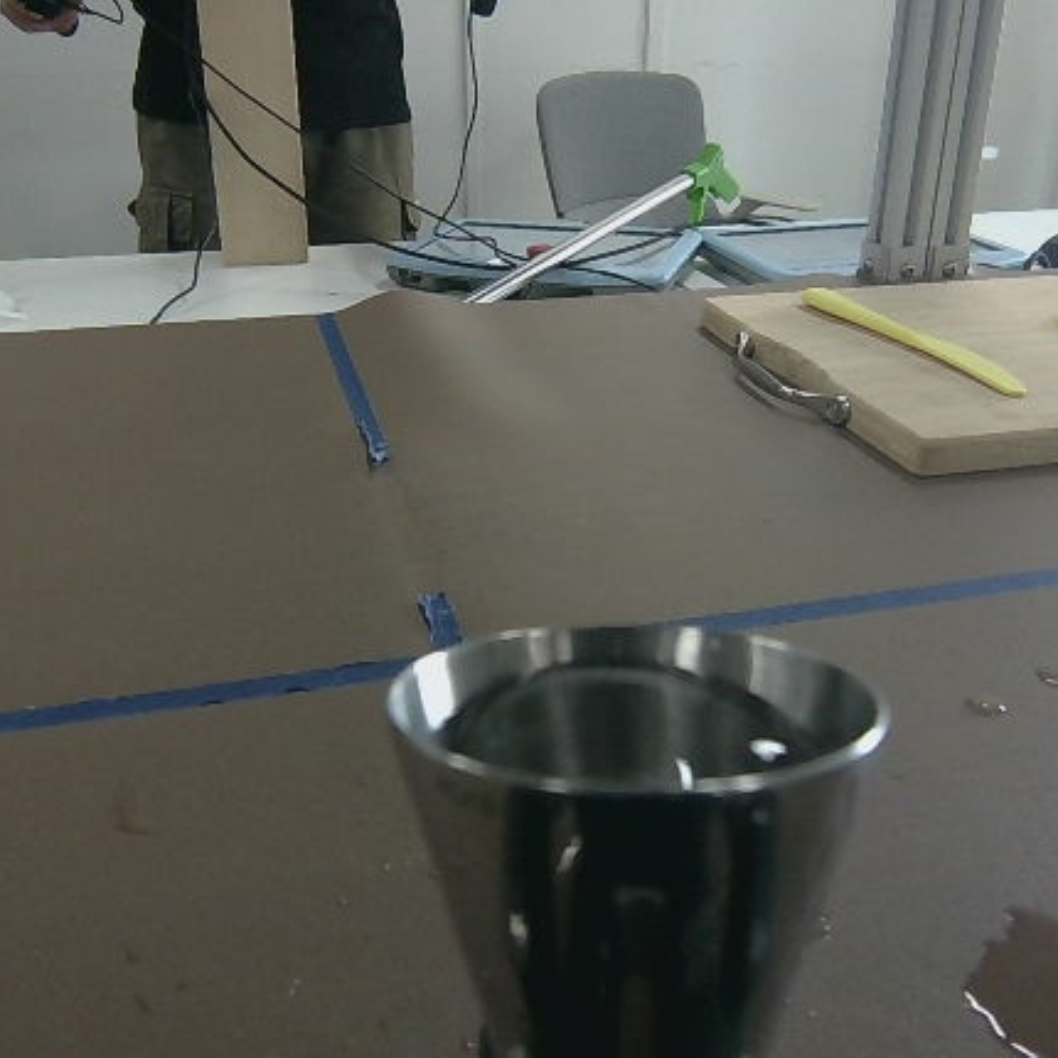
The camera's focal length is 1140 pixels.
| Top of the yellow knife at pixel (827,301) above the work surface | 2.3 centimetres |
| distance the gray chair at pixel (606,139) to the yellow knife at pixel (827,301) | 174.7 centimetres |
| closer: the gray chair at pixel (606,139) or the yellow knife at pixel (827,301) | the yellow knife |
